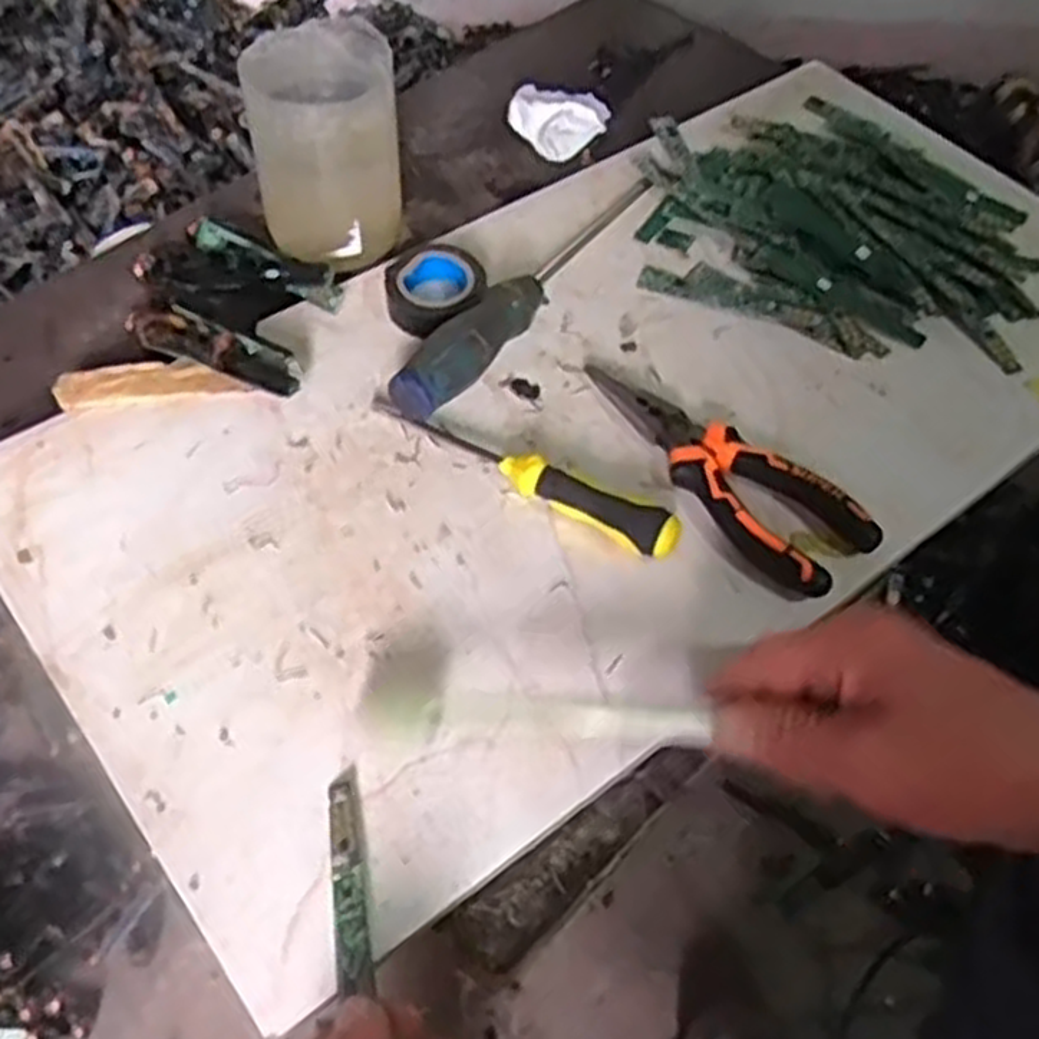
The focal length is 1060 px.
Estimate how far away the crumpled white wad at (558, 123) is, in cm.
67.4
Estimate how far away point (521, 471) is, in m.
0.476
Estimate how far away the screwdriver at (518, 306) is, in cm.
56.4
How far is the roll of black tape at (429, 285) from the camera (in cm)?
55.4
